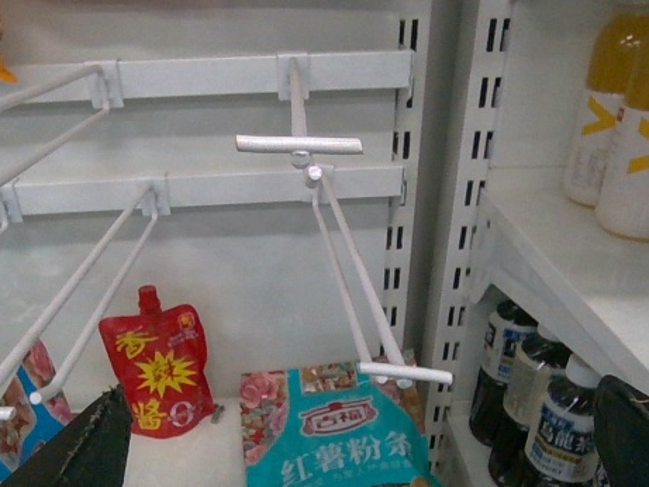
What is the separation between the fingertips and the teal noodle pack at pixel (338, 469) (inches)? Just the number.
17.2
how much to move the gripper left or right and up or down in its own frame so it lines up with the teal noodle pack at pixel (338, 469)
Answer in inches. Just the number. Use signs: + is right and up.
[0.9, -13.1]
